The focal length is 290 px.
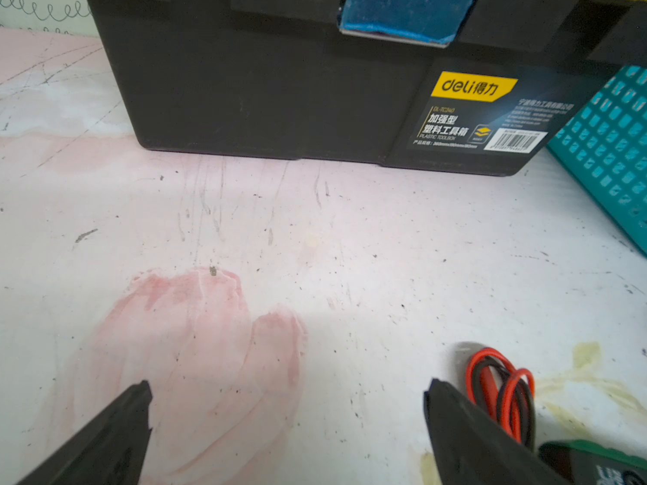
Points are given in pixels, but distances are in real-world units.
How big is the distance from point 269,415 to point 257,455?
0.016 metres

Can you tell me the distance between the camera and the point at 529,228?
25.4 cm

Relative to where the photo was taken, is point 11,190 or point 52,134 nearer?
point 11,190

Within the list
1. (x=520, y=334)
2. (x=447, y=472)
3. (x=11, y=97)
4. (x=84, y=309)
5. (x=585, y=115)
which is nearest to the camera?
(x=447, y=472)

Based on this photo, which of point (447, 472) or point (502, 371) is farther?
point (502, 371)

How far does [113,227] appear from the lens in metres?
0.173

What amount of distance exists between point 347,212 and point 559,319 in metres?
0.150

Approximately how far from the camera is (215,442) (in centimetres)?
12.7

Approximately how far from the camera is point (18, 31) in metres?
0.270

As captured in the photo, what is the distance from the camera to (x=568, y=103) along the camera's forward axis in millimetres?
226

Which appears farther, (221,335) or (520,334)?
(520,334)

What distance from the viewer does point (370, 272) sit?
7.77 inches

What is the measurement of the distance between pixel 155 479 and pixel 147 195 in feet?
0.510

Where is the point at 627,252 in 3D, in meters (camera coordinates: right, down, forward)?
(0.237, 0.007, 0.261)

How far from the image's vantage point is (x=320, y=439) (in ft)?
0.453

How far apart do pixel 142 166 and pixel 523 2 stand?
0.822 ft

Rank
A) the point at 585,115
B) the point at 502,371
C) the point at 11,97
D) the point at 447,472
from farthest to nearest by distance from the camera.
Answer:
the point at 585,115
the point at 11,97
the point at 502,371
the point at 447,472

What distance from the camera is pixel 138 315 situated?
14.8cm

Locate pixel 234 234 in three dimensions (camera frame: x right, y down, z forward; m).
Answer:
(-0.061, -0.005, 0.191)

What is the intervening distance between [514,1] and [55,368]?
0.283 m

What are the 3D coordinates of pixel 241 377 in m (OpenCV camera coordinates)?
(-0.042, 0.064, 0.144)

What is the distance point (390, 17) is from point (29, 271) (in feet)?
0.771

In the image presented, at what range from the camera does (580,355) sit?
19.7 centimetres
